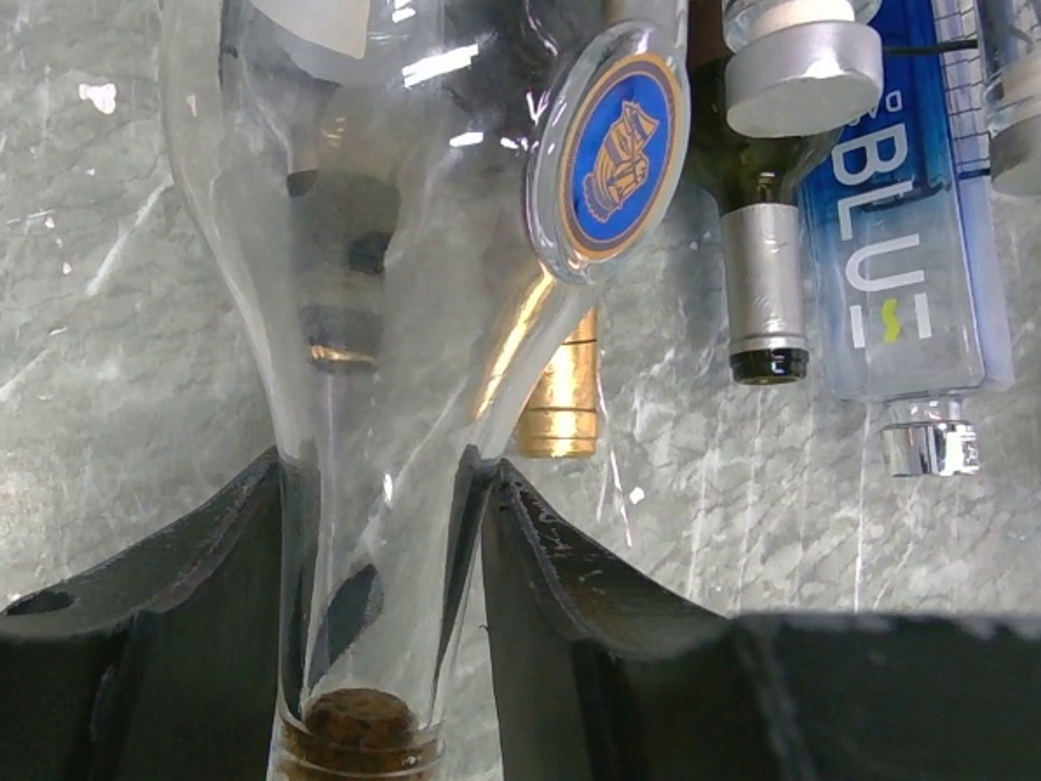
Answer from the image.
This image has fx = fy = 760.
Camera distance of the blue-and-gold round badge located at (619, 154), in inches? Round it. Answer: 4 in
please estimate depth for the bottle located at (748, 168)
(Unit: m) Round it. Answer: 0.29 m
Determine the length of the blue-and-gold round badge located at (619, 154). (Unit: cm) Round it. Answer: 3 cm
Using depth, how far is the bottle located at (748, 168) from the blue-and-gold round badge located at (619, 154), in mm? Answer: 215 mm
